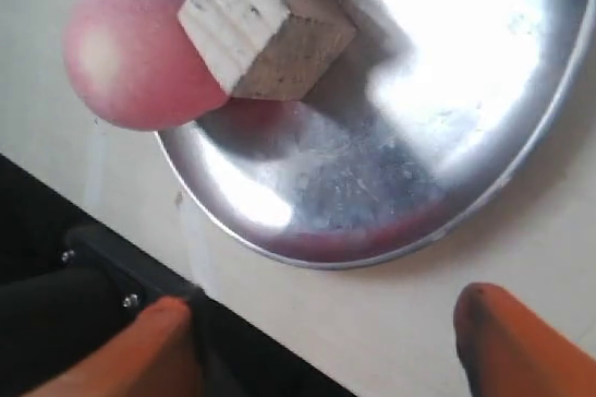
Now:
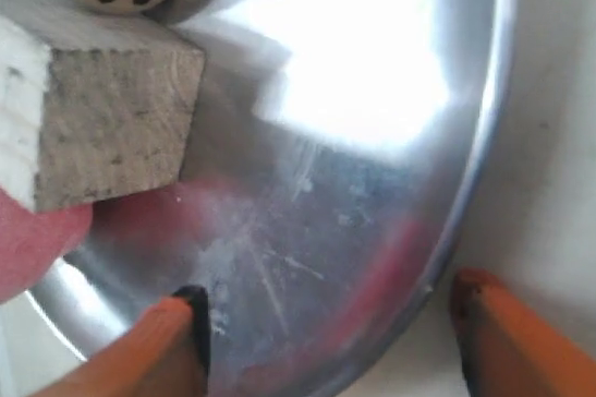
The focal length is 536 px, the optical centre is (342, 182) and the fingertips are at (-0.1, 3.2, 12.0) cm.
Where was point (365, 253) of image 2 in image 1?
[411, 198]
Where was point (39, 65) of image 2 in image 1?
[278, 18]
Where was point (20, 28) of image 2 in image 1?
out of view
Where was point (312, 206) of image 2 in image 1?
[388, 157]
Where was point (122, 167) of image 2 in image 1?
[280, 84]
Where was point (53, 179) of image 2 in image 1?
[248, 81]
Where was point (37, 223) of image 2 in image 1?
[204, 94]
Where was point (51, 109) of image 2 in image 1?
[271, 43]
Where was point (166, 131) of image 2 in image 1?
[312, 70]
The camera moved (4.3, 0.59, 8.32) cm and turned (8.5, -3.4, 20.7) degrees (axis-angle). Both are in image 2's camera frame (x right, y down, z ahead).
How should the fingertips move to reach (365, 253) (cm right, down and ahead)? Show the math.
Match in image 1: (411, 198)
Lens distortion: small
With the camera's turn undone = (411, 198) rotated by (-8.5, 3.4, -20.7) degrees = (460, 245)
Shift in x = 460 - 365 = 95 px
Pixels from centre = 460 - 342 = 118 px
Depth = (focal length * move right - pixels from centre * move ahead) / shift = (536 * 4.3 - 118 * 8.32) / 95 = (2304.8 - 981.76) / 95 = 1323.04 / 95 = 13.9 cm
Right of the camera = (x - centre x) * depth / focal length = (365 - 342) * 13.9 / 536 = 0.6 cm
Down from the camera = (y - centre y) * depth / focal length = (253 - 182) * 13.9 / 536 = 1.8 cm
Offset = (right, down, depth) - fingertips = (0.6, 1.8, 13.9) - (-0.1, 3.2, 12.0) = (0.7, -1.4, 1.9) cm
Between the fingers? no
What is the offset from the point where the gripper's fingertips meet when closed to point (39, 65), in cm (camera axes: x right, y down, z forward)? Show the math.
Match in image 1: (278, 18)
Lens distortion: small
With the camera's turn undone = (278, 18) rotated by (-8.5, 3.4, -20.7) degrees = (273, 127)
Shift in x = 273 - 39 = 234 px
Pixels from centre = 273 - 342 = -69 px
Depth = (focal length * move right - pixels from centre * move ahead) / shift = (536 * 4.3 - (-69) * 8.32) / 234 = (2304.8 - (-574.08)) / 234 = 2878.88 / 234 = 12.3 cm
Right of the camera = (x - centre x) * depth / focal length = (39 - 342) * 12.3 / 536 = -7.0 cm
Down from the camera = (y - centre y) * depth / focal length = (65 - 182) * 12.3 / 536 = -2.7 cm
Offset = (right, down, depth) - fingertips = (-7.0, -2.7, 12.3) - (-0.1, 3.2, 12.0) = (-6.9, -5.9, 0.3) cm
Between the fingers? no
